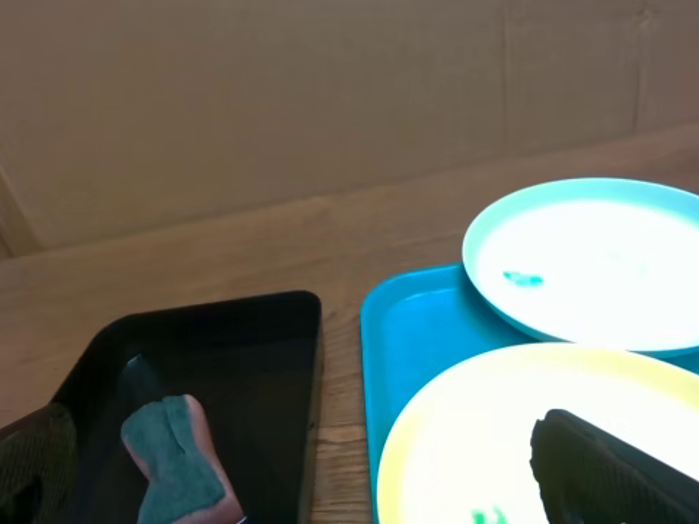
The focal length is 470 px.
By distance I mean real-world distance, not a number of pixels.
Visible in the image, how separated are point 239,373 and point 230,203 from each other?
1.103ft

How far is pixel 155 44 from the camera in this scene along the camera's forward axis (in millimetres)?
532

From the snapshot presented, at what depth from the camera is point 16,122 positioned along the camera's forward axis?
57.4cm

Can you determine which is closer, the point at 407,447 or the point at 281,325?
the point at 407,447

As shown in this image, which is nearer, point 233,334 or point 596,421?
point 596,421

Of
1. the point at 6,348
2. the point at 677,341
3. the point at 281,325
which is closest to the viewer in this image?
the point at 677,341

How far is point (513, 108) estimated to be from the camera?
22.73 inches

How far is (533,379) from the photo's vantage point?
284 mm

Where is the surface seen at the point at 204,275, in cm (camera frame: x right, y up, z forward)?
(-15.6, -1.5, 49.6)

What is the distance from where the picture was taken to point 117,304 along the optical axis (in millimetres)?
482

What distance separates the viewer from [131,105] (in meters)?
0.566

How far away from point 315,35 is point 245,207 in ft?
0.766

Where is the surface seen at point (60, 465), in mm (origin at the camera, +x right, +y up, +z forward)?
(-55, -39, 84)

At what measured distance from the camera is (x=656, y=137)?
21.88 inches

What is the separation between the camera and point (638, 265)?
1.164ft

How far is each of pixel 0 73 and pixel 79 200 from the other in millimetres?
178

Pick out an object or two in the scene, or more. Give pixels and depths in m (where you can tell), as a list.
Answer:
- blue plate [619, 262]: 0.361 m
- tray [412, 304]: 0.381 m
- yellow-green plate [523, 428]

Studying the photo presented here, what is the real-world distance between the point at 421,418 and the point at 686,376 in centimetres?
13.5
